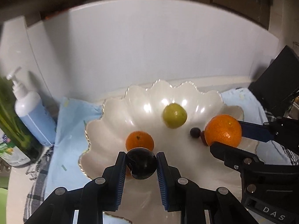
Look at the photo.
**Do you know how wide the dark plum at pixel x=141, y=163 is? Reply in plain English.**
25 millimetres

